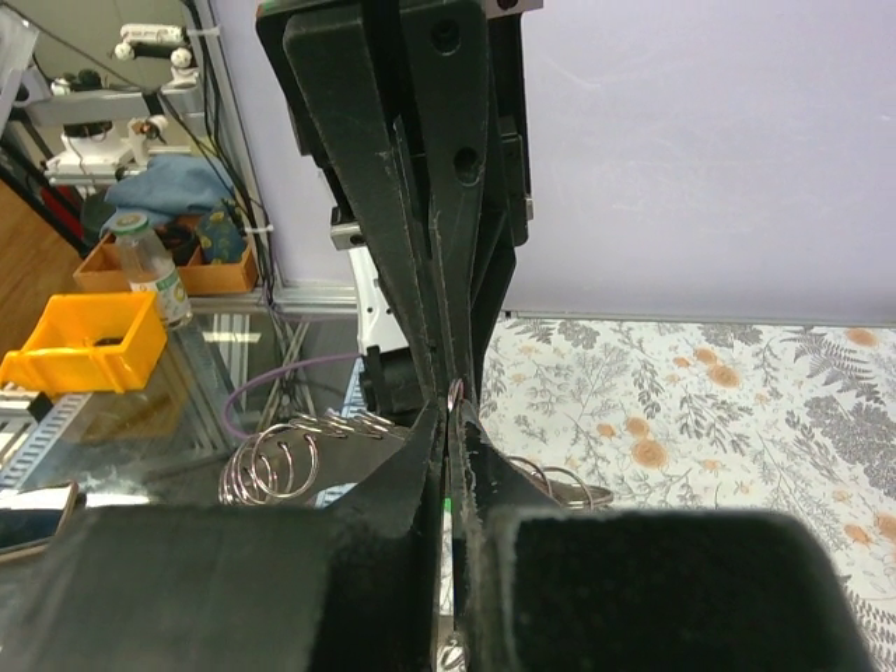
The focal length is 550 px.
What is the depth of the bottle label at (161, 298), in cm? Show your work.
Real span ≈ 6.3 cm
Edges: (156, 282), (170, 323)
Span in pixels = √((170 - 156)² + (323 - 282)²) = 43 px
Distance from the camera = focal length · real span / span in pixels = 550 · 6.3 / 43 = 80.6 cm
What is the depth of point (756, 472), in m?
0.60
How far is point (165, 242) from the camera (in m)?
0.88
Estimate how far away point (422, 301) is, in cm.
16.1
